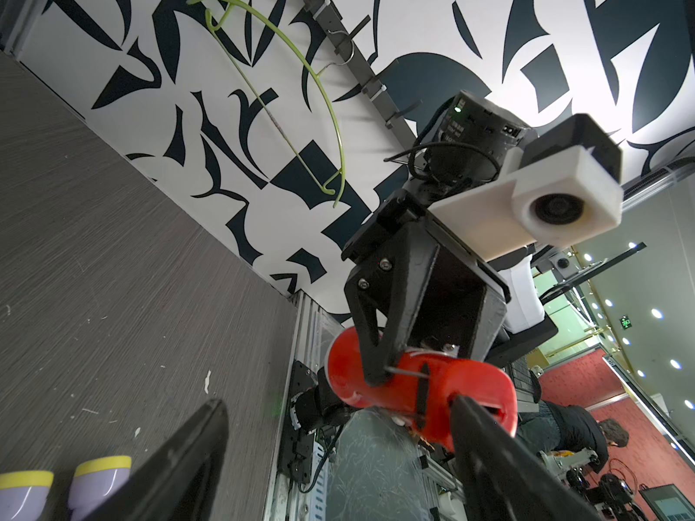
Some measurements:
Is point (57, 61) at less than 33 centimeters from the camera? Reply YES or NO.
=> NO.
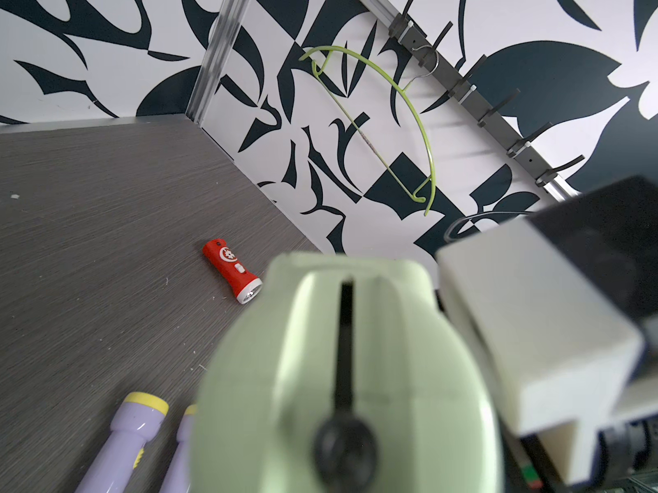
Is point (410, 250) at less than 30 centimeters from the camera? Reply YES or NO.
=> NO.
